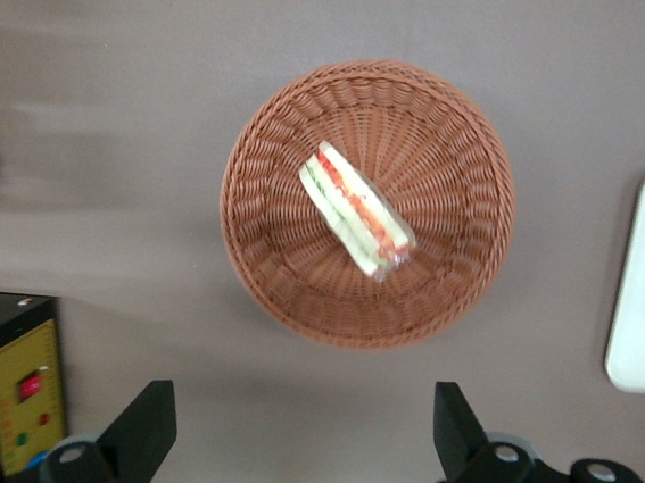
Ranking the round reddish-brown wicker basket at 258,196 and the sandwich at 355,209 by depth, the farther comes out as the round reddish-brown wicker basket.
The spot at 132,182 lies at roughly fifty-one centimetres from the camera.
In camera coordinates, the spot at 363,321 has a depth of forty-nine centimetres.
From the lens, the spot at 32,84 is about forty-nine centimetres away.
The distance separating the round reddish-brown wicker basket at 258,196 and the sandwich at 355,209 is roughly thirteen centimetres.
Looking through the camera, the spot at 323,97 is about forty-three centimetres away.
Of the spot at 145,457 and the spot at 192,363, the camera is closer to the spot at 145,457.
